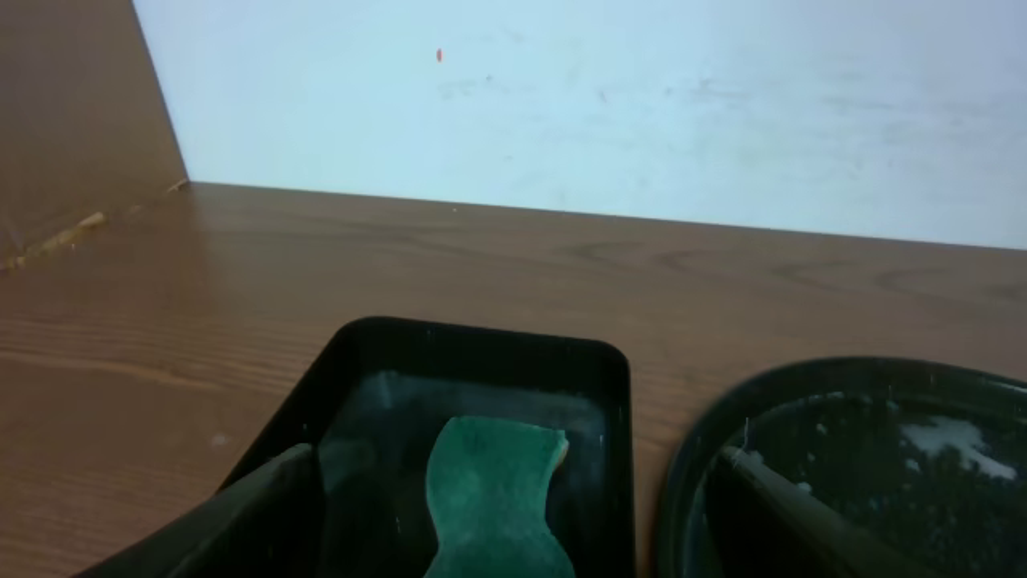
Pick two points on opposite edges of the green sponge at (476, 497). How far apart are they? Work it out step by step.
True size ≈ 5.6 cm
Endpoints: (427, 497), (544, 497)
Apparent size = 544 - 427 = 117 px
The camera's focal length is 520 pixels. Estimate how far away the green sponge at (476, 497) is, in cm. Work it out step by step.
Depth = focal length × true size / apparent size = 520 × 5.6 / 117 = 24.9 cm
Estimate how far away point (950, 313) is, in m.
0.444
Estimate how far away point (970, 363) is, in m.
0.384
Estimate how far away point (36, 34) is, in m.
0.498
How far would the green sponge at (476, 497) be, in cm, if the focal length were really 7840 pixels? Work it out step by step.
Depth = focal length × true size / apparent size = 7840 × 5.6 / 117 = 375.2 cm
